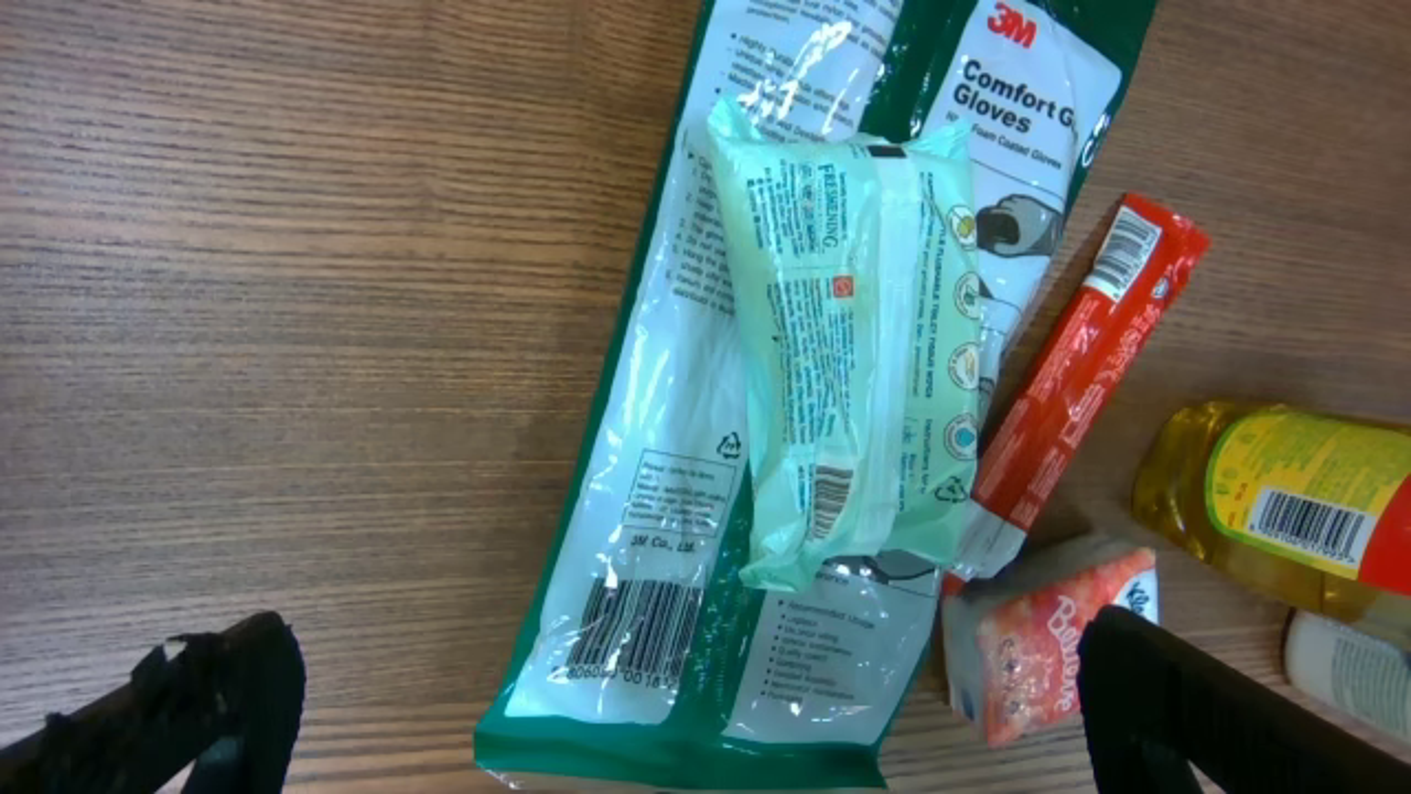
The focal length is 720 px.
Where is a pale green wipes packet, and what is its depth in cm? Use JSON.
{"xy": [845, 212], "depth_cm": 17.8}
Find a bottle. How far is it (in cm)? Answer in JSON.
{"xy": [1271, 488], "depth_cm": 23.0}
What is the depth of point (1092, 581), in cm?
24.3
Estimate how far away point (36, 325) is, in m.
0.167
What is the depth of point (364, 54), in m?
0.180
